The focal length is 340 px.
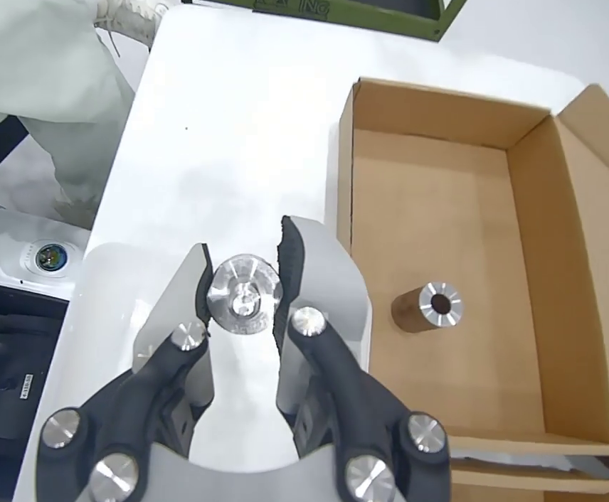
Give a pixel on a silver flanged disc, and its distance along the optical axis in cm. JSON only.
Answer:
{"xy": [245, 307], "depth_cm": 10.9}

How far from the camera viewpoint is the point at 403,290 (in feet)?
1.135

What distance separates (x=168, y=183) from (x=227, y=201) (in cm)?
6.5

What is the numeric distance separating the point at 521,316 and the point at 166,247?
359 mm

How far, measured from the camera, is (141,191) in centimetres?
33.2

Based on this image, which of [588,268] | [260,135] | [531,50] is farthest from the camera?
[531,50]

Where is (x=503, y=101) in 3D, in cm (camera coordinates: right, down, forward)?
(20.1, -15.2, 36.0)

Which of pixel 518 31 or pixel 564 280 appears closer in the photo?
pixel 564 280

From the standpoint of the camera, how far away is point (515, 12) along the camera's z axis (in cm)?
157.3

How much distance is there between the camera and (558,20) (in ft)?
5.326

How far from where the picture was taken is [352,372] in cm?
8.0

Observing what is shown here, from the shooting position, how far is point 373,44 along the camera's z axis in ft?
1.484

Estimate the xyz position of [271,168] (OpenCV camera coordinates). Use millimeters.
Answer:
(-38, -89, 368)

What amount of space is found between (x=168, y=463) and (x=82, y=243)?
22.13 inches

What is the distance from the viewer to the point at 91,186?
0.614 metres

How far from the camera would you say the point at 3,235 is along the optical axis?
0.490m

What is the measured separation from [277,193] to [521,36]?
1.748m

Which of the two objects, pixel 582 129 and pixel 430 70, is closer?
pixel 582 129
